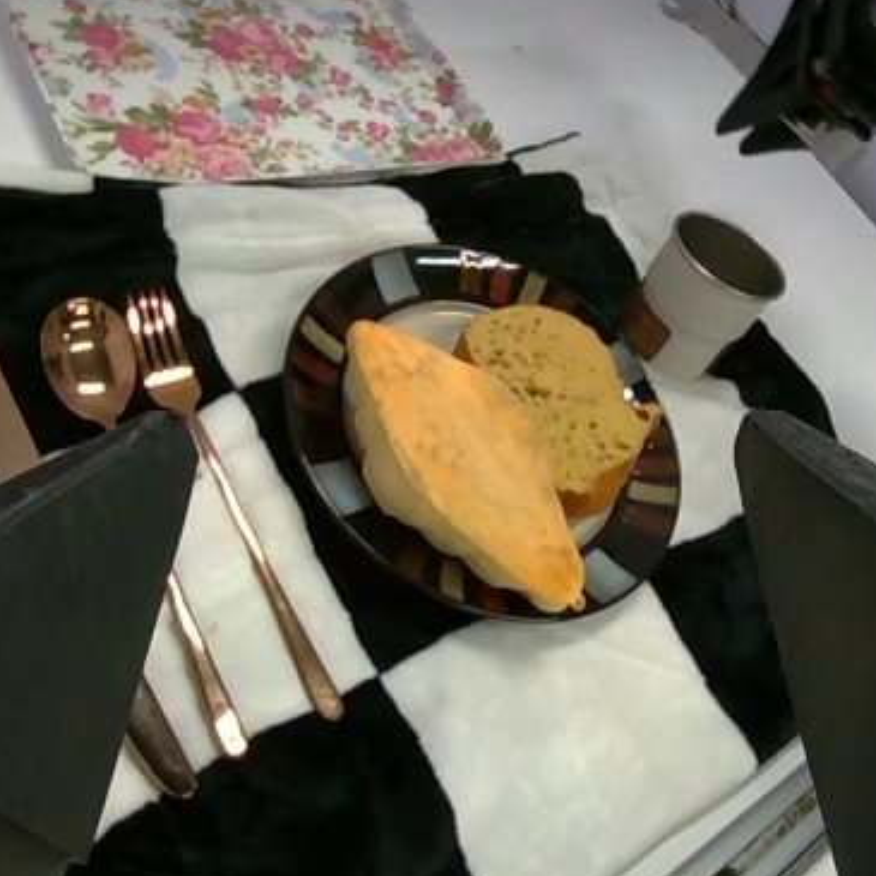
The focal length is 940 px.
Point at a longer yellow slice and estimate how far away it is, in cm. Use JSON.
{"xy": [454, 462], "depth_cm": 41.7}
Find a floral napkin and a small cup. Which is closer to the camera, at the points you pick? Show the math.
Floral napkin: at (229, 63), depth ≈ 60.9 cm
Small cup: at (699, 286), depth ≈ 54.3 cm
Comparison: 54.3 < 60.9
Closer: small cup
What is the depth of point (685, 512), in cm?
52.6
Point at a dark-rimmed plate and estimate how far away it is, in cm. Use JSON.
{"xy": [325, 342], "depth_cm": 46.7}
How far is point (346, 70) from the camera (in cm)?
66.1
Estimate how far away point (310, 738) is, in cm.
36.4
